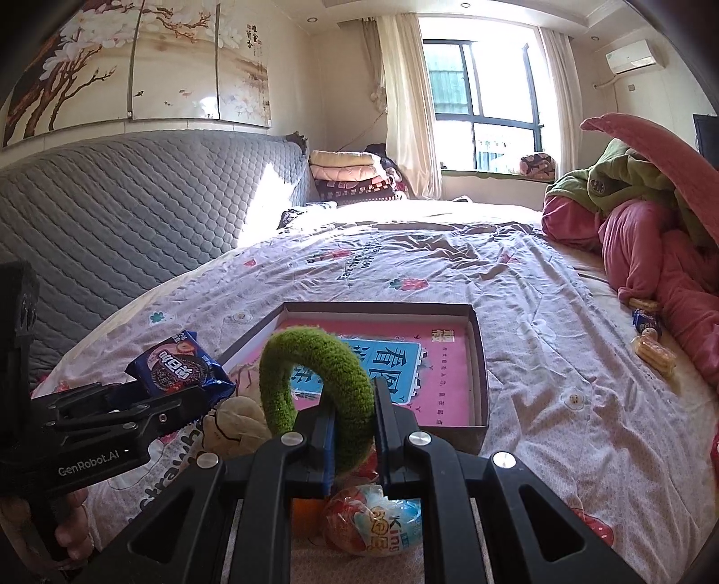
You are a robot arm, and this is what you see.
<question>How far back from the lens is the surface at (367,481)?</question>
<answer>6.2 in</answer>
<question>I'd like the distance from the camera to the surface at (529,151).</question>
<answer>101.5 in</answer>
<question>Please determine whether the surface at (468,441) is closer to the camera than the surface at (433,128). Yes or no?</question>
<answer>yes</answer>
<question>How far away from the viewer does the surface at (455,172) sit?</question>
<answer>96.6 in</answer>
